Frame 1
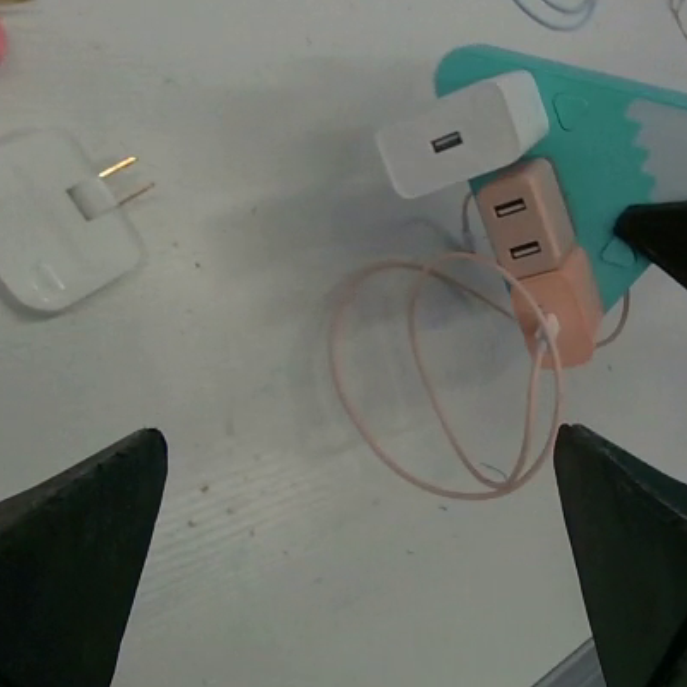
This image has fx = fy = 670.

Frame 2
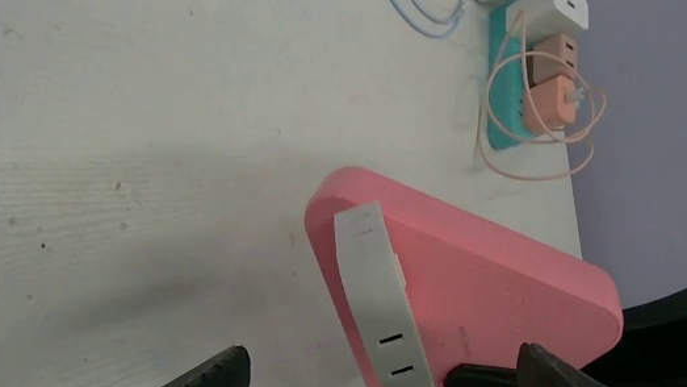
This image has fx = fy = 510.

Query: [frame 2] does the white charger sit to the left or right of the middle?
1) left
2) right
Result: 2
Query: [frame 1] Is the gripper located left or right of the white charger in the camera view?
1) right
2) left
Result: 1
